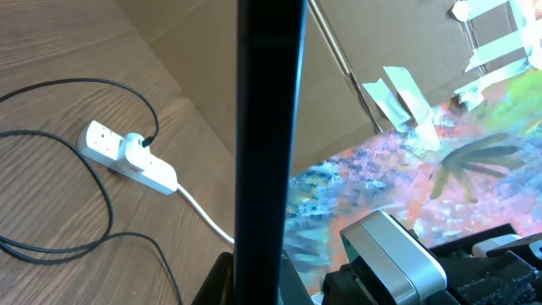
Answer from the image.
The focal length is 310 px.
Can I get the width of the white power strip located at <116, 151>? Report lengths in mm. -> about 70 millimetres
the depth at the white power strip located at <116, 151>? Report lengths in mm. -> about 511 millimetres
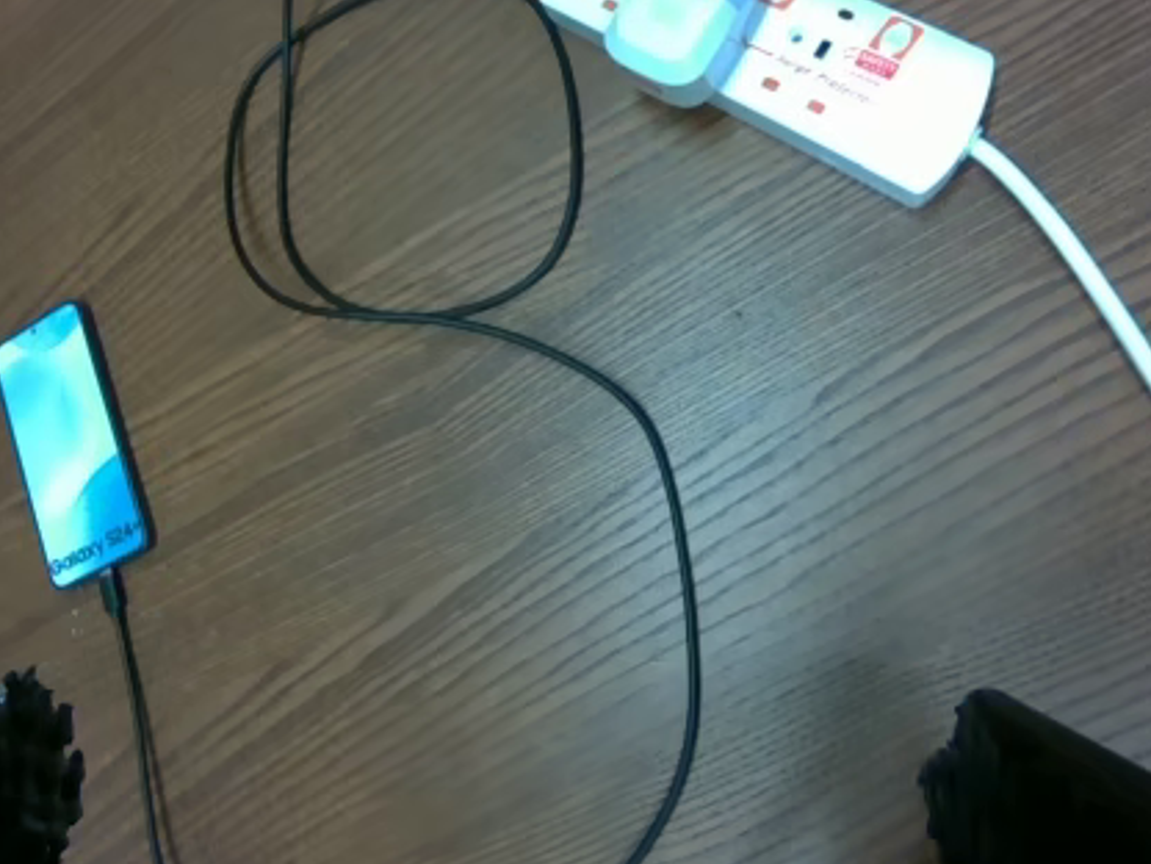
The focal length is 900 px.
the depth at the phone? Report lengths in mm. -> about 517 millimetres
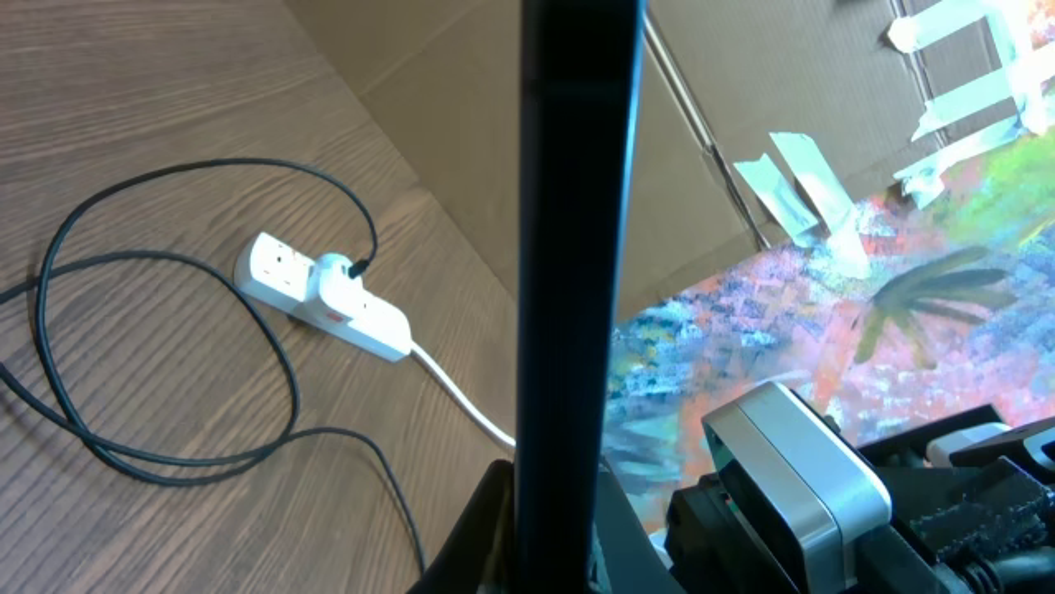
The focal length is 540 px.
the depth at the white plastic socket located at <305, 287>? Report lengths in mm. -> about 508 millimetres
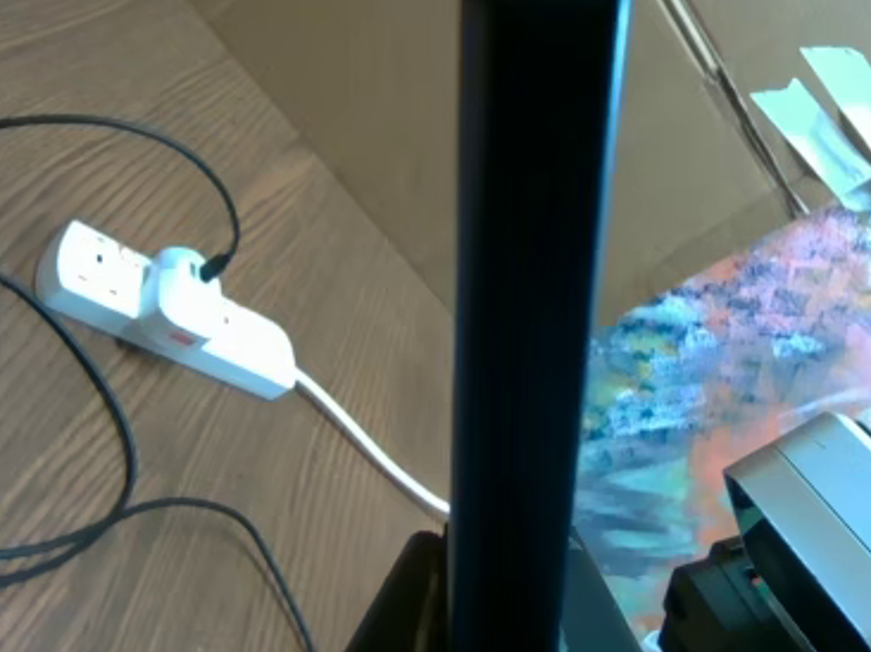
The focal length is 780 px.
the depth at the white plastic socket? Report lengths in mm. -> about 510 millimetres
